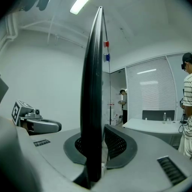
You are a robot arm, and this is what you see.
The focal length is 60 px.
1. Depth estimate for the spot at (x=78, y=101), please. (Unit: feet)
5.4
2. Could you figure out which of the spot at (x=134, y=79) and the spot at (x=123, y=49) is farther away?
spot at (x=123, y=49)
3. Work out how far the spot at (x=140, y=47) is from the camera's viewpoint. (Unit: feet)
3.6
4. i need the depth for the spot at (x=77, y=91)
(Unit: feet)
5.4
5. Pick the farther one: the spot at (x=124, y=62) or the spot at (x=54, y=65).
spot at (x=124, y=62)
